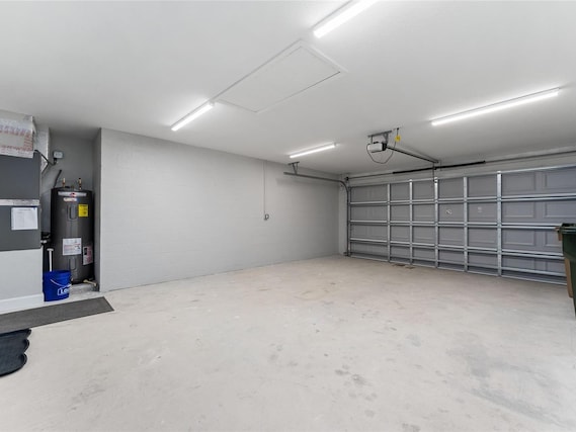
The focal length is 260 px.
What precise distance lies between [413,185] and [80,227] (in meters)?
7.16

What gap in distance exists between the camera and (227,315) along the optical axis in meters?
3.20

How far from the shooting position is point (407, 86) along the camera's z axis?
109 inches

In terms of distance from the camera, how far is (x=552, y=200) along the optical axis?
16.1 ft

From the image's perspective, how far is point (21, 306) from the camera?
351 centimetres

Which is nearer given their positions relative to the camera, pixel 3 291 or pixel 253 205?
pixel 3 291

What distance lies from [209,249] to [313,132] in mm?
3102

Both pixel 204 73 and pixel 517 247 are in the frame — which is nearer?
pixel 204 73

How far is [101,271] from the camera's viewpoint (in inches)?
163

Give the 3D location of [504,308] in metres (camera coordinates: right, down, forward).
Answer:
(2.93, 1.25, 3.47)

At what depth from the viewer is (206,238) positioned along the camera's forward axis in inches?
210

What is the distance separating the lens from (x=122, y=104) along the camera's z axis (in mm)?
3295

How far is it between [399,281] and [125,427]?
4532 mm

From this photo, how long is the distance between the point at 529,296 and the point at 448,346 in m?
2.72

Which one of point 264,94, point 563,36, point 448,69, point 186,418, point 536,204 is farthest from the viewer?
point 536,204

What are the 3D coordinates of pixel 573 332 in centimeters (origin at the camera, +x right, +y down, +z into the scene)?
(306, 125, 274)

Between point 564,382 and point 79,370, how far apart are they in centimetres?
369

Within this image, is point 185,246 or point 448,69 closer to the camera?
point 448,69

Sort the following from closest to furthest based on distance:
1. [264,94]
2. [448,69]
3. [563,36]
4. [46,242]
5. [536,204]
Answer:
1. [563,36]
2. [448,69]
3. [264,94]
4. [46,242]
5. [536,204]

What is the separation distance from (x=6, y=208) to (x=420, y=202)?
25.4 feet

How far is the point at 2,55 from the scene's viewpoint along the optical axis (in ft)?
7.50

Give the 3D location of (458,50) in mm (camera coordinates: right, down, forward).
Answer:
(1415, -1379, 2142)

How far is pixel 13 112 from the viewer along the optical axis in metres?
3.54
